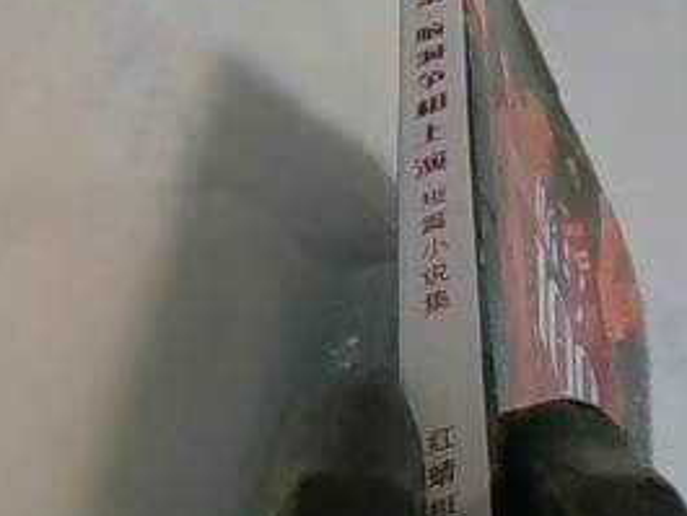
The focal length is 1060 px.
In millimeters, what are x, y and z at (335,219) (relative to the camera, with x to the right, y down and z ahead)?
(-2, -8, 229)

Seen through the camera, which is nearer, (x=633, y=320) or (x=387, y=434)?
(x=387, y=434)

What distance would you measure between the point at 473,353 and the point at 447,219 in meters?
0.019

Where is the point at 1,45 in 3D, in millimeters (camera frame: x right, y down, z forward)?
(-65, -40, 206)

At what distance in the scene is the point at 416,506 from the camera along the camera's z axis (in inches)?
2.84

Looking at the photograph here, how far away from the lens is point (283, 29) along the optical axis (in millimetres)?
255

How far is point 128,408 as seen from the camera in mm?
179

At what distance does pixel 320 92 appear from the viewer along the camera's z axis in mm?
250

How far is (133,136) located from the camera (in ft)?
0.695

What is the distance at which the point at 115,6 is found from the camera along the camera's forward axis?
9.00 inches

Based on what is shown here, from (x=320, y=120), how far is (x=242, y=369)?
7.2 cm

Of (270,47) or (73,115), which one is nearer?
(73,115)

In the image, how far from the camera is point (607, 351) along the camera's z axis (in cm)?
18.7

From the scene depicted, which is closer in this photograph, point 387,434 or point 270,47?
point 387,434

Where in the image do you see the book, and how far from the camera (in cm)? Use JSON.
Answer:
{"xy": [447, 317], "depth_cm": 9.4}

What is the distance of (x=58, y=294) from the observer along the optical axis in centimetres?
18.3

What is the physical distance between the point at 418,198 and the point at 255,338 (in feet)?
0.319
